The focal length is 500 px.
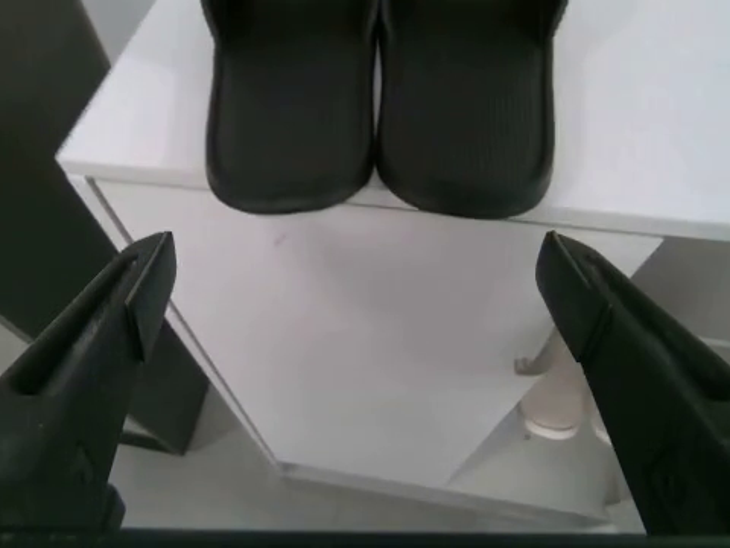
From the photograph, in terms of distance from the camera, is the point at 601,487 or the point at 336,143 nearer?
the point at 336,143

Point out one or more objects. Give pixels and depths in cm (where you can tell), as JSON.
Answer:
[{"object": "white cabinet", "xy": [344, 366]}, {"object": "black slippers", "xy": [297, 124], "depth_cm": 23.4}]

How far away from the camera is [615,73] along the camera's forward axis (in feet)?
0.864

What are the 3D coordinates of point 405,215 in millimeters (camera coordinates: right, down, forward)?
(19, -29, 249)

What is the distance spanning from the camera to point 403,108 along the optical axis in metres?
0.232

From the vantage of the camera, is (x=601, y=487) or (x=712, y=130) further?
(x=601, y=487)

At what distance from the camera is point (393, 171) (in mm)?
222

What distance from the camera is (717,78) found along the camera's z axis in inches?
10.23

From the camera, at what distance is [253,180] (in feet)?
0.734

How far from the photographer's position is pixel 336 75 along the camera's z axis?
0.245 metres

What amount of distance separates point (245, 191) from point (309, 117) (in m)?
0.048

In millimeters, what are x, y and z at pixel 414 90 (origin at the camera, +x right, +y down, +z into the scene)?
(23, -86, 235)

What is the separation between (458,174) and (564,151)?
0.062 meters

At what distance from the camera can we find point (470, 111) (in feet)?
0.749

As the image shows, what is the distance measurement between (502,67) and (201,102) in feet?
0.532

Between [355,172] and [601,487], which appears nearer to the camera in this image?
[355,172]

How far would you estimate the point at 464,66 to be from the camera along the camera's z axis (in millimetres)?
240

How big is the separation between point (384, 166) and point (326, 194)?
0.095ft
